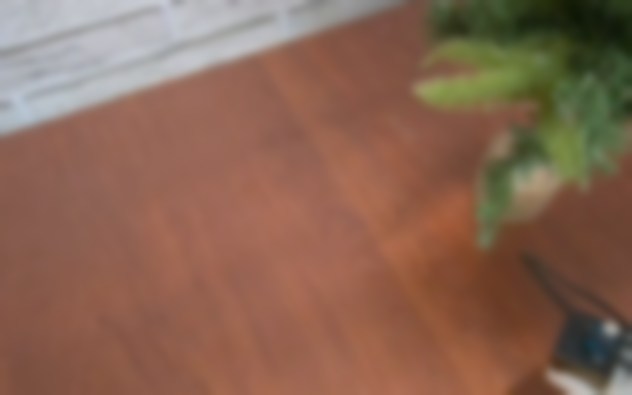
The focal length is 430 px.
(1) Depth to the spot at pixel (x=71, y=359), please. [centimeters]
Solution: 35.5cm
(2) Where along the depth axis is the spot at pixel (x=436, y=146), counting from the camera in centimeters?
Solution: 47.0cm
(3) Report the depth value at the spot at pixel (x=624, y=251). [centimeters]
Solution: 39.2cm
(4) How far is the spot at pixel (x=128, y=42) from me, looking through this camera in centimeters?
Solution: 51.1cm
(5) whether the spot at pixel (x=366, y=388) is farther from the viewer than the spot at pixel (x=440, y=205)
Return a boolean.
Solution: false
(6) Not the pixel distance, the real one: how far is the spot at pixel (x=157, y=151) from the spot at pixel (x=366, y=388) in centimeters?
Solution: 31.3cm
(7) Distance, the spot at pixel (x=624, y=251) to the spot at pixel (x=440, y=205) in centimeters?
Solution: 18.2cm
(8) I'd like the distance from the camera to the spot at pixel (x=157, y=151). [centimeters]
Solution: 47.3cm
